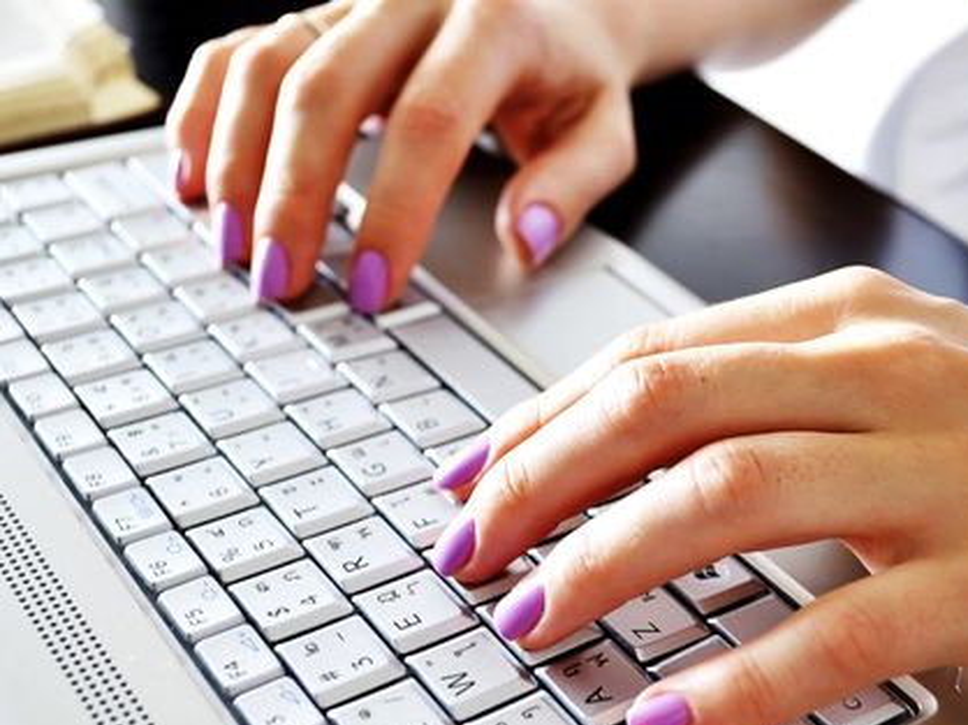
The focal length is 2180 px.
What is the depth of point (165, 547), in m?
0.483
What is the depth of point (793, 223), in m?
0.616
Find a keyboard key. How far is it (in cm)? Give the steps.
Position in the image: (466, 364)
Edges: (404, 325), (519, 401)
Size in the image = sqrt((519 - 404)^2 + (401 - 325)^2) = 138 px
Actual size: about 3.5 cm
Distance from the camera = focal length * actual size / size in the image = 2180 * 3.5 / 138 = 55.3 cm
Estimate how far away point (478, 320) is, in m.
0.568
